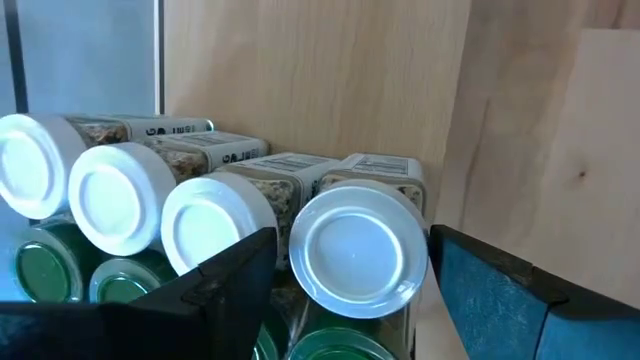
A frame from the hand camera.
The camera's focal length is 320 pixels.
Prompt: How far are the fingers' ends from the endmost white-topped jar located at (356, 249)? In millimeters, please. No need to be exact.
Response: 12

